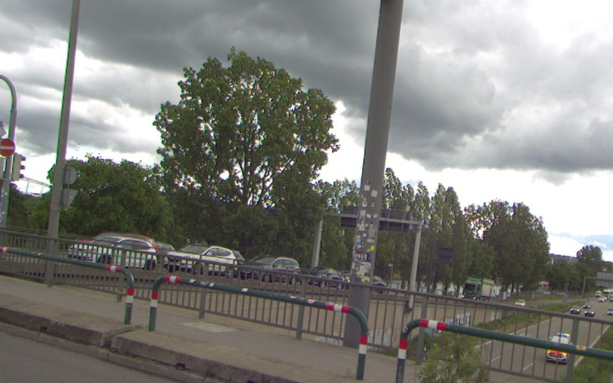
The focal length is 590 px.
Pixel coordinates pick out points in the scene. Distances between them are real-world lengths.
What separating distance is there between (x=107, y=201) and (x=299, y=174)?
21400 millimetres

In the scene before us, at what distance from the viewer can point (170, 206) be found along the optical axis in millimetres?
54021

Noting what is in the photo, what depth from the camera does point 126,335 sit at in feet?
23.6

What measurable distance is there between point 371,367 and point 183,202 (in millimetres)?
47731

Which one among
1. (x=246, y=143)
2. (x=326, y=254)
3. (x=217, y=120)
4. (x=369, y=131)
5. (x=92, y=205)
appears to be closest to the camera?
(x=369, y=131)

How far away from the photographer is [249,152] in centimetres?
6387

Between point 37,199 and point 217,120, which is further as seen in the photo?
point 217,120

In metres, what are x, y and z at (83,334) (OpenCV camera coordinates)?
(-2.73, 1.71, 7.51)

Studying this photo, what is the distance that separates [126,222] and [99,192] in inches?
109

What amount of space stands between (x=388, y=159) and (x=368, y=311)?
235 cm

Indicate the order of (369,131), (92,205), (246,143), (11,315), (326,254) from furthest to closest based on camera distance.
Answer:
(326,254)
(246,143)
(92,205)
(369,131)
(11,315)

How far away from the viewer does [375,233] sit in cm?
916

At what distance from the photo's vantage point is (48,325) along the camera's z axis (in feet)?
25.8

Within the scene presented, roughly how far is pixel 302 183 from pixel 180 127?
1108cm

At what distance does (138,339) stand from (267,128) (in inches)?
1807

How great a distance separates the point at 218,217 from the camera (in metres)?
59.1

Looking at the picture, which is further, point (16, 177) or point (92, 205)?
point (92, 205)

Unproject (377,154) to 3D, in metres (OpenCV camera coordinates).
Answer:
(1.13, -0.57, 9.25)

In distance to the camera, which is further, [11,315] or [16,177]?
[16,177]

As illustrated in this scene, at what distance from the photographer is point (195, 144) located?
180 ft

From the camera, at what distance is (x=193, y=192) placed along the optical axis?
54877 mm

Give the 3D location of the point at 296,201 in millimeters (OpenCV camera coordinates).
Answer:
(-838, 930, 53578)

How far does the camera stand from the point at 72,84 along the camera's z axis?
22.3 metres
